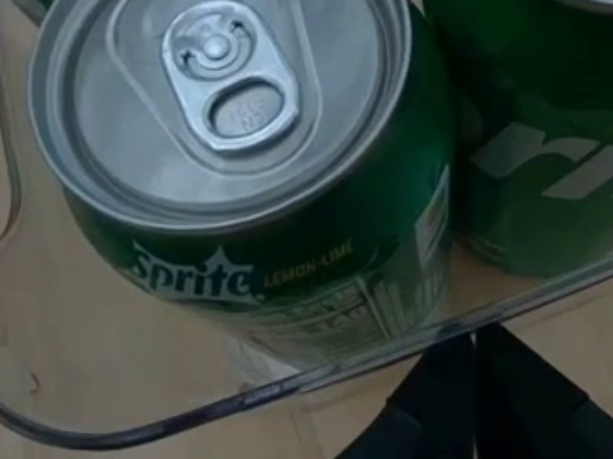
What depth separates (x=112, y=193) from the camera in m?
0.09

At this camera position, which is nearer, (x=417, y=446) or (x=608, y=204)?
(x=417, y=446)

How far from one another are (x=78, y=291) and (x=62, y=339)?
0.67 inches

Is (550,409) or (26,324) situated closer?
(550,409)

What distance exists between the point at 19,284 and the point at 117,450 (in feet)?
0.23

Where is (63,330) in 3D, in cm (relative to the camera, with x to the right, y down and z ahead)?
(-8.2, 3.5, 21.9)

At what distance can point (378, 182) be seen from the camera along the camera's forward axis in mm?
86

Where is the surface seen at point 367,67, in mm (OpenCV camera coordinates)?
(9, -23, 86)

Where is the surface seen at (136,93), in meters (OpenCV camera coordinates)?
(-0.024, -0.019, 0.090)

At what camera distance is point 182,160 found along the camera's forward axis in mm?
87

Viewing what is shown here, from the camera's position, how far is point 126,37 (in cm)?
9.2

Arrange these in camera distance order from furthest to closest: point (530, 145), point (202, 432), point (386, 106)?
point (202, 432)
point (530, 145)
point (386, 106)

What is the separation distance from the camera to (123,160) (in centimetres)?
8.8

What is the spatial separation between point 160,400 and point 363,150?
148 millimetres

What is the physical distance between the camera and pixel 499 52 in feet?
0.31

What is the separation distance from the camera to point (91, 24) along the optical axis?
0.09 meters

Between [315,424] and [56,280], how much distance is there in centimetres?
10.7

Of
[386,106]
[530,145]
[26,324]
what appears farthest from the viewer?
[26,324]

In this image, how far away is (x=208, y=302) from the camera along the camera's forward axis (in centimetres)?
9.2

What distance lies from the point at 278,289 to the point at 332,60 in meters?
0.03

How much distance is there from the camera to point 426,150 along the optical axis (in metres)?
0.09

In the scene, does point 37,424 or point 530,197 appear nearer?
point 530,197

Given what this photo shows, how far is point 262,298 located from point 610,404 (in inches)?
5.27
